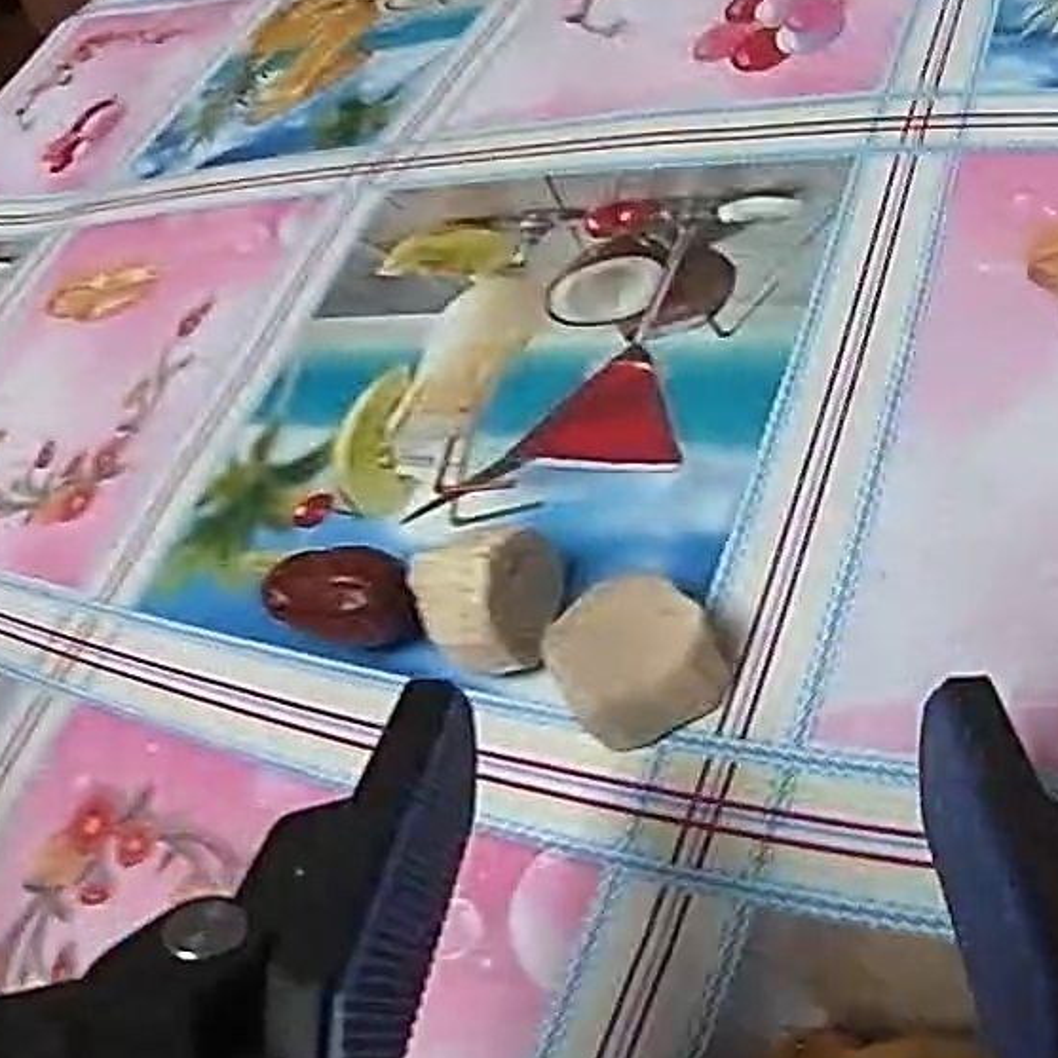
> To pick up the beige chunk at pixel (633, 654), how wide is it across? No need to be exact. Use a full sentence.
The beige chunk at pixel (633, 654) measures 1 inch across.
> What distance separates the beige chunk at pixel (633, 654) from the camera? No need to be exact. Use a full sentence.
The range from the camera to the beige chunk at pixel (633, 654) is 6 inches.
